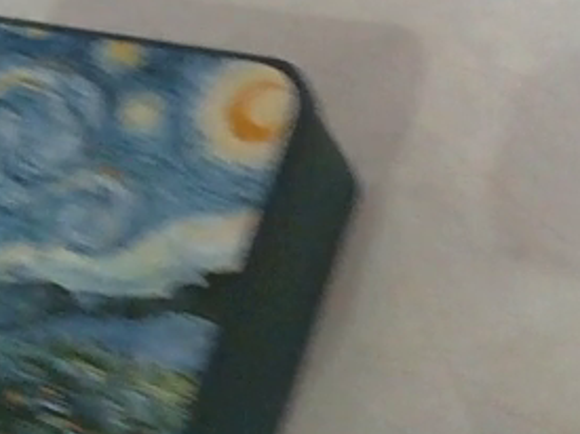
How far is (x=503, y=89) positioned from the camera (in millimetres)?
301

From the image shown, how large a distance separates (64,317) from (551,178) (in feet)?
0.55

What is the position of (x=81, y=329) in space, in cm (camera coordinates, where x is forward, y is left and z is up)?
(23.4, 5.7, -3.1)

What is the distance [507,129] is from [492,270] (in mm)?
54

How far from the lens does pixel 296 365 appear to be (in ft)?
0.93

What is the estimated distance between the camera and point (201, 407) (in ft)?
0.71

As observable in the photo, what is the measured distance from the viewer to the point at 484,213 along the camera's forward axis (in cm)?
28.7

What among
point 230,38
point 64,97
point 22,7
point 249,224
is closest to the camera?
point 249,224

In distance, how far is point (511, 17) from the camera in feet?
1.02

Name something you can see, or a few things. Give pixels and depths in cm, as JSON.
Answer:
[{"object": "painted tin", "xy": [36, 230], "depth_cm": 25.1}]

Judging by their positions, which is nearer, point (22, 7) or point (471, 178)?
point (471, 178)

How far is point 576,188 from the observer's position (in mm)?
279

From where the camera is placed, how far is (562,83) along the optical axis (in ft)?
0.97

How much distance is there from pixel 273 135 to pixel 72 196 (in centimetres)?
6.4

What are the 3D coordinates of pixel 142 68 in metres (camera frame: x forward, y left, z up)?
(0.260, 0.045, 0.046)

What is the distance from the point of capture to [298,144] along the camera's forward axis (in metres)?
0.24

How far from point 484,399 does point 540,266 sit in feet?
0.16

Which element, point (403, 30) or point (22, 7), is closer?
point (403, 30)
